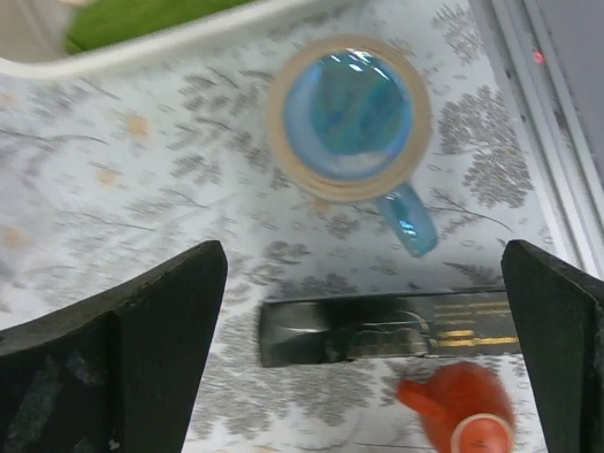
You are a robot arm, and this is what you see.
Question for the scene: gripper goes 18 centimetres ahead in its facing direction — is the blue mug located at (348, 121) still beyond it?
no
